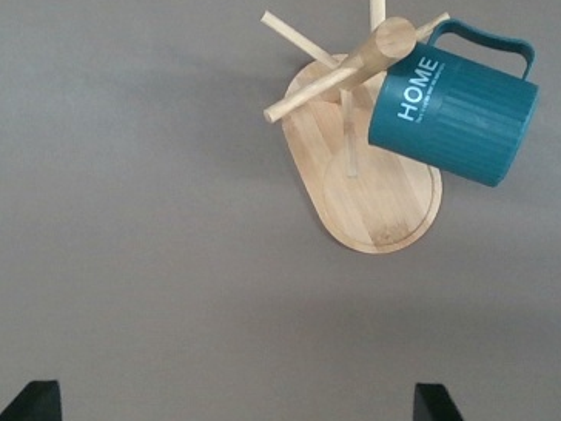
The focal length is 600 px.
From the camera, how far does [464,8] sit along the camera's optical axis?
637mm

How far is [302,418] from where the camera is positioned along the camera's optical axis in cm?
66.6

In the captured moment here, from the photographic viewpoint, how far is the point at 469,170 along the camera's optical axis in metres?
0.411

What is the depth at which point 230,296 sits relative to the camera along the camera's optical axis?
649 millimetres

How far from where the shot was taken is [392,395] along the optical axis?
670 millimetres

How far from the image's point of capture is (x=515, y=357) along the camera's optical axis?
26.57 inches

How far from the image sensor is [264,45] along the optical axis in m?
0.628

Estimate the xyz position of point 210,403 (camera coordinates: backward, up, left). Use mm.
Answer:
(-658, -210, 77)

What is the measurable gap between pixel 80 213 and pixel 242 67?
0.758 feet

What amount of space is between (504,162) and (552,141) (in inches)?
12.02

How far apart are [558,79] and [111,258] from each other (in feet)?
1.714

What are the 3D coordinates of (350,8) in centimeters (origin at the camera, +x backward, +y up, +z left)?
(-63.0, 21.5, -7.5)

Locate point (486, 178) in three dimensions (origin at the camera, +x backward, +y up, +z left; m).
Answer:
(-0.411, 0.022, -0.141)

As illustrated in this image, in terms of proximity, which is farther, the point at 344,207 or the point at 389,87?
the point at 344,207

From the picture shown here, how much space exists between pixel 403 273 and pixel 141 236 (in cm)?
28.6

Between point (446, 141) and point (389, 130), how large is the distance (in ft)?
0.127

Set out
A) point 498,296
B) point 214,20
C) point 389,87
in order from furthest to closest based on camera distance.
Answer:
point 498,296 → point 214,20 → point 389,87

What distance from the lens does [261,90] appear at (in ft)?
2.072

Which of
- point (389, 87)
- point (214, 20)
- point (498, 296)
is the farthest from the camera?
point (498, 296)

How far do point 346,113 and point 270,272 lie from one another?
20.6 centimetres

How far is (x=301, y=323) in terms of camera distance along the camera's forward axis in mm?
656

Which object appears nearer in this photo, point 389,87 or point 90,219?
point 389,87
